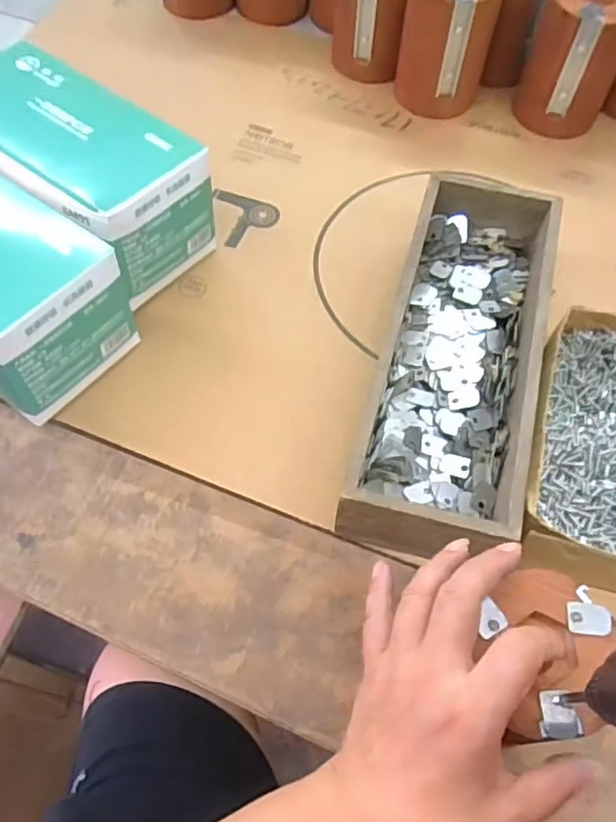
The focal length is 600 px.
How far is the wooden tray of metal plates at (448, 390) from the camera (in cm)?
41.6
